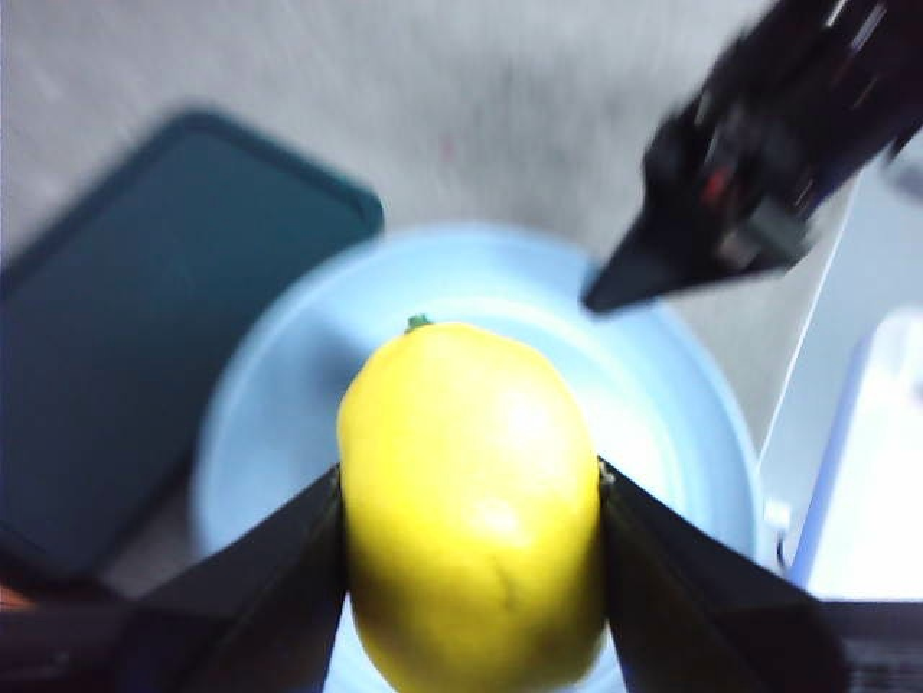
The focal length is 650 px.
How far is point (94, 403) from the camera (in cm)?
33.7
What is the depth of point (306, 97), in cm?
44.8
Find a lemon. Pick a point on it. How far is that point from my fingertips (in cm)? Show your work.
Where the fingertips would meet: at (472, 479), depth ≈ 13.3 cm
Lemon: at (469, 458), depth ≈ 10.3 cm
Forward = object depth - fingertip depth = 10.3 - 13.3 = -3.0 cm
Right of the fingertips ≈ 0.0 cm
Down from the fingertips ≈ -0.9 cm
Distance = √(forward² + right² + down²) = √((-3.0)² + 0.0² + (-0.9)²) = 3.1 cm
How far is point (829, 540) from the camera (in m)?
0.34
